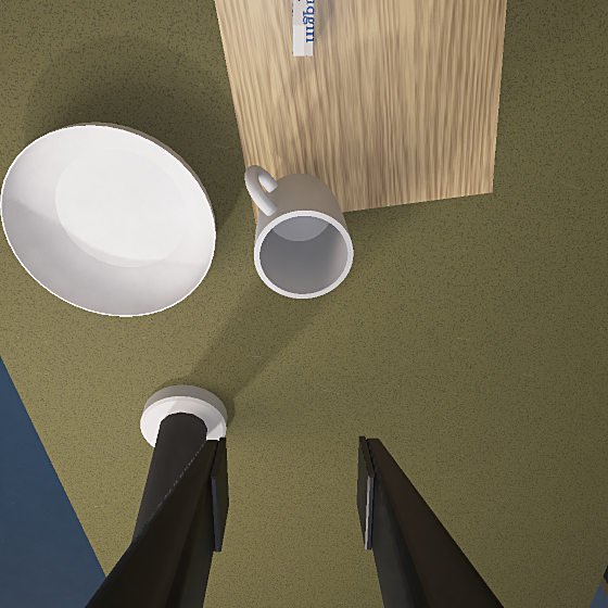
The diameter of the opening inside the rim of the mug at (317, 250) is 6.4 cm.
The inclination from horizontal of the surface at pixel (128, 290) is 44°.
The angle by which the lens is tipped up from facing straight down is 33°.
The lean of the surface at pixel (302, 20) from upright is 90°.
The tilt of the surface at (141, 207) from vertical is 90°.
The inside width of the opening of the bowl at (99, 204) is 15.8 cm.
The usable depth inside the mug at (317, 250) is 8.2 cm.
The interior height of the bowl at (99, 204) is 3.7 cm.
